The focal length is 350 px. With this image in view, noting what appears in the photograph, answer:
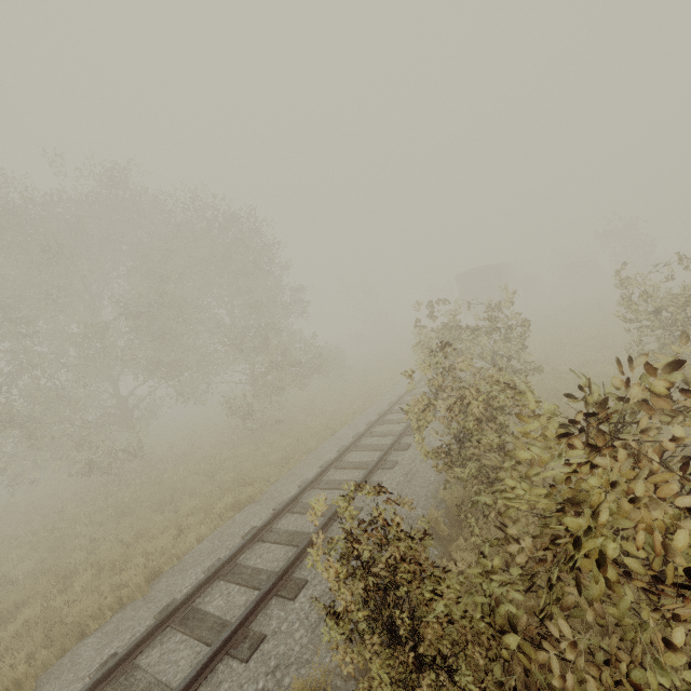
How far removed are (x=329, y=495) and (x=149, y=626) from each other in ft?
14.0

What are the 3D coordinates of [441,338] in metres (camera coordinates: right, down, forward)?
(2.93, -0.22, 10.60)

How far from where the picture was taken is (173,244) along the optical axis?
16.9 m

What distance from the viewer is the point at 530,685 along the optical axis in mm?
4172

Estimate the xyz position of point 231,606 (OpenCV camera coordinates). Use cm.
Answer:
(-197, 450, 596)

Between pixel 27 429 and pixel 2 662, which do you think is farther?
pixel 27 429

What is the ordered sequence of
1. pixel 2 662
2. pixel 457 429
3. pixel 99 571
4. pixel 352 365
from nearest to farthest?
pixel 457 429
pixel 2 662
pixel 99 571
pixel 352 365

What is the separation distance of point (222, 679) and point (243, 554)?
268 centimetres

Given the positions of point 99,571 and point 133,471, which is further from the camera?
point 133,471

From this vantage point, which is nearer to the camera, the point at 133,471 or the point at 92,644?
the point at 92,644

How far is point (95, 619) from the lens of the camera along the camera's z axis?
6.89 m

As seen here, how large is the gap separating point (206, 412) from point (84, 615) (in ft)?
71.2

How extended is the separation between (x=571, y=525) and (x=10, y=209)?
18857 millimetres

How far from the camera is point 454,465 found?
659 centimetres

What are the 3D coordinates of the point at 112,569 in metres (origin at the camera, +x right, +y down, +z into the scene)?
(-6.07, 5.85, 9.02)

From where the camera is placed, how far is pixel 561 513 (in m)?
3.30

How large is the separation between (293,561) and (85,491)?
44.0 ft

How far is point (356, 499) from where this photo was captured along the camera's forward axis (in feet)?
26.9

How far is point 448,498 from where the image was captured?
7.50 meters

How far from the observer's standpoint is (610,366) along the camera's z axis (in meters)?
12.6

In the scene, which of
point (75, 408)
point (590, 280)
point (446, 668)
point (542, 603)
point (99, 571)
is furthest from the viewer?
point (590, 280)
